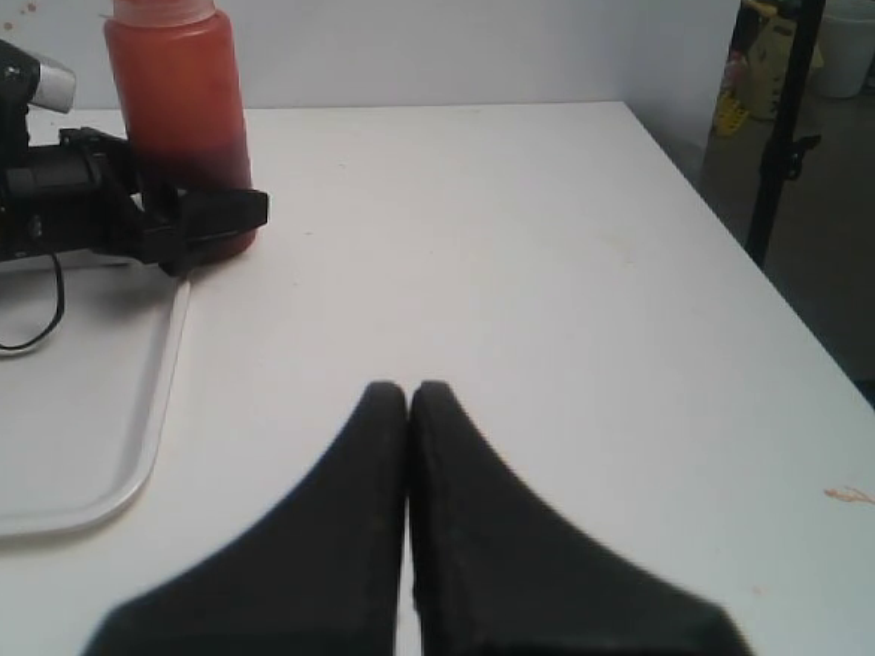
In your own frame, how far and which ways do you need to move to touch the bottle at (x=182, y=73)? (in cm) 12.1 cm left, 3.0 cm up, 33.9 cm forward
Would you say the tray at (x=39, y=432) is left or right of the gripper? Left
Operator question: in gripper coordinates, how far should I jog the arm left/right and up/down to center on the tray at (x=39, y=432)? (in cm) 16.9 cm left, 12.3 cm down
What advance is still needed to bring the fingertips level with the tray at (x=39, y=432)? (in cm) Approx. 20.4 cm
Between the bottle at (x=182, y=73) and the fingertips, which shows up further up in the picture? The bottle at (x=182, y=73)
